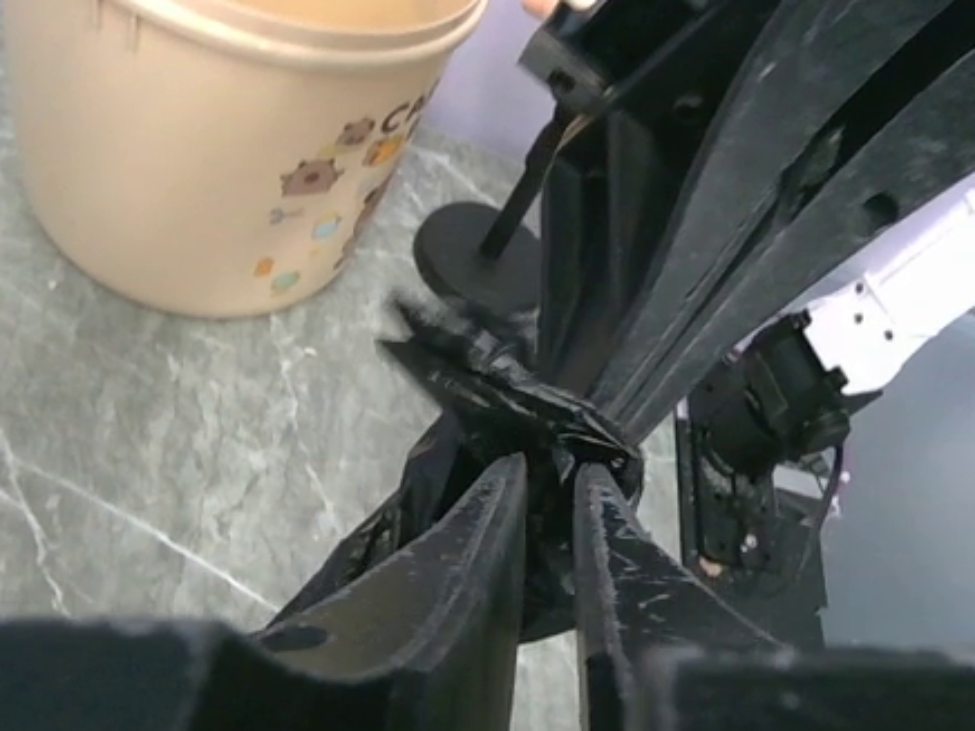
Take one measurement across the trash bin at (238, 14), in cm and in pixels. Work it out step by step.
Physical size ≈ 21.5 cm
Opposite edges: (10, 76), (439, 76)
Size in pixels = 439 − 10 = 429 px
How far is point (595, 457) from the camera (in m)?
0.157
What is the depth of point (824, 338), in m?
0.581
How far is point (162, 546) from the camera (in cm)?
46.7
